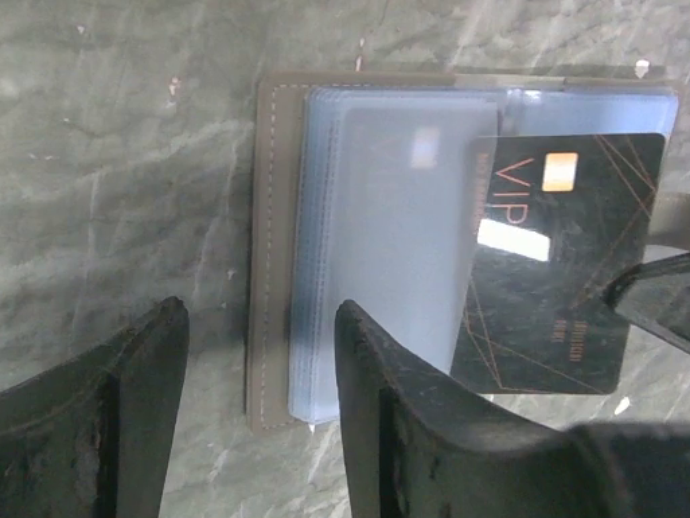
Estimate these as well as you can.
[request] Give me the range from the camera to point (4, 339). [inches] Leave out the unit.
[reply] 5.0
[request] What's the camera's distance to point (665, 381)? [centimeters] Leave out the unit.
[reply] 30.5
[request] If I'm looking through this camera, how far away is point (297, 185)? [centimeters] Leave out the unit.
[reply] 15.3
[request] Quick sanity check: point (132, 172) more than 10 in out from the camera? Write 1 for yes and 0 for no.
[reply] 0
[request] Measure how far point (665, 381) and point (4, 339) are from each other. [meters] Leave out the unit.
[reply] 0.298
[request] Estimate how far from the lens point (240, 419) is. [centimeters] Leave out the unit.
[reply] 17.4
